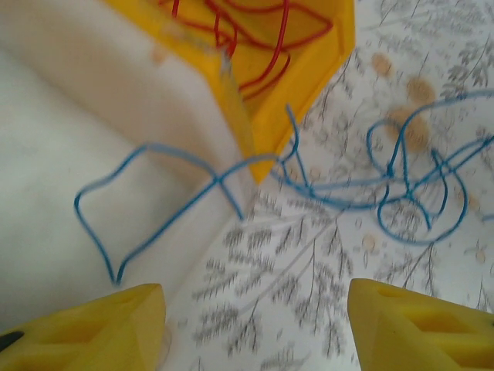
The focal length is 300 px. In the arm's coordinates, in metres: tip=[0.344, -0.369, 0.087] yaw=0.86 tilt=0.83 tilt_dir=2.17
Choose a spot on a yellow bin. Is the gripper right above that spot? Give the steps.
Yellow bin: at (316, 49)
Where the gripper would land: (220, 295)
Offset right in the image ≈ 0.043 m
Offset up in the image ≈ 0.125 m
Image right, in the arm's axes = (cos(yaw), sin(yaw)) = (cos(0.86), sin(0.86)) = (0.652, 0.758)
Image up, in the arm's axes = (-sin(yaw), cos(yaw)) = (-0.758, 0.652)
Move = offset right · image right + offset up · image up = 0.043 · (0.652, 0.758) + 0.125 · (-0.758, 0.652) = (-0.067, 0.114) m
New position = tip + move = (0.344, -0.369) + (-0.067, 0.114) = (0.277, -0.255) m
Length of the move = √((-0.067)² + 0.114²) = 0.132 m
Lined up (within 0.02 m)? 0.132 ≥ 0.02, so no
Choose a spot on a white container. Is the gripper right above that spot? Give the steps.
White container: at (96, 76)
Where the gripper would land: (220, 295)
Offset right in the image ≈ -0.061 m
Offset up in the image ≈ 0.085 m
Image right, in the arm's axes = (cos(yaw), sin(yaw)) = (cos(0.86), sin(0.86)) = (0.652, 0.758)
Image up, in the arm's axes = (-sin(yaw), cos(yaw)) = (-0.758, 0.652)
Move = offset right · image right + offset up · image up = -0.061 · (0.652, 0.758) + 0.085 · (-0.758, 0.652) = (-0.104, 0.009) m
New position = tip + move = (0.344, -0.369) + (-0.104, 0.009) = (0.240, -0.360) m
Length of the move = √((-0.104)² + 0.009²) = 0.104 m
Lined up (within 0.02 m)? 0.104 ≥ 0.02, so no
